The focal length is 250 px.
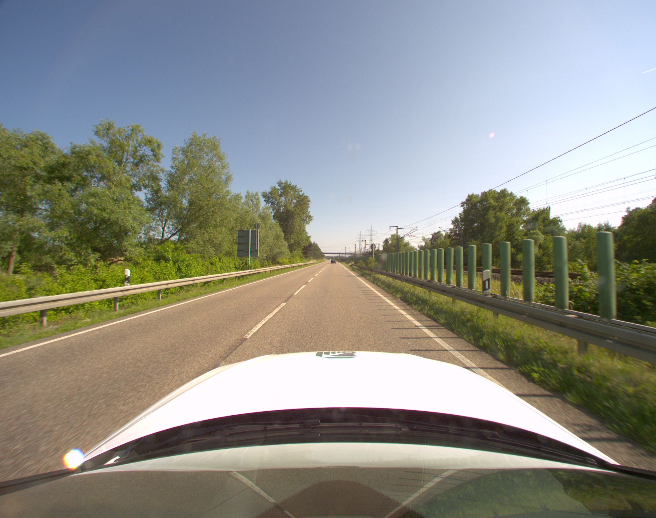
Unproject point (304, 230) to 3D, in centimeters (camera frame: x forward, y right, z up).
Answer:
(6534, -610, 739)

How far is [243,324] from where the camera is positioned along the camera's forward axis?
19.3 ft

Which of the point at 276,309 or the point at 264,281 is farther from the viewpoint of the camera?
the point at 264,281

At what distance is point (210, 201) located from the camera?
19602 mm

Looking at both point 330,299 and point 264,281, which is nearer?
point 330,299

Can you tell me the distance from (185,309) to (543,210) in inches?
3184

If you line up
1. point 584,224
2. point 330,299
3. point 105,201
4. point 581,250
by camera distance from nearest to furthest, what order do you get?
point 330,299, point 105,201, point 581,250, point 584,224

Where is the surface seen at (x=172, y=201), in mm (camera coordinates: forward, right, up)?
(17478, -10904, 3977)

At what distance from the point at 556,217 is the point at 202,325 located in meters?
87.5

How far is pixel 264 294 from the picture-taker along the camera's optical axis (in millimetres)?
10939

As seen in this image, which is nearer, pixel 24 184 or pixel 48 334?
pixel 48 334

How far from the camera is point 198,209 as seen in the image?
1923cm

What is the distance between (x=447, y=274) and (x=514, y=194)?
85.2 meters

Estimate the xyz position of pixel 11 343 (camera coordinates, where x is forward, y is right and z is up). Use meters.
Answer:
(4.85, -6.08, -1.61)

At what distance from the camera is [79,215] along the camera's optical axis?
1512cm

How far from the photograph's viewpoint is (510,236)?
5421cm

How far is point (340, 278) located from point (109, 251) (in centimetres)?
1850

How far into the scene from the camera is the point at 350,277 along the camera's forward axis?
20.8 metres

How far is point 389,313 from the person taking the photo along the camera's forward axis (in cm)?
682

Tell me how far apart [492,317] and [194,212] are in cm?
2081

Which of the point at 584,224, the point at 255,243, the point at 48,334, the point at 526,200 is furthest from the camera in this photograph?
the point at 526,200

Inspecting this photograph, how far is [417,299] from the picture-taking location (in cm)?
830

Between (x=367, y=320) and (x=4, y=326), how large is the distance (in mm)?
8118
